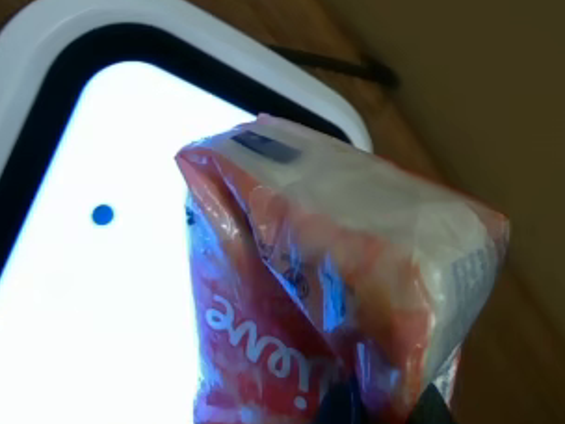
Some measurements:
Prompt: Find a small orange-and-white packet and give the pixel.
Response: column 326, row 294

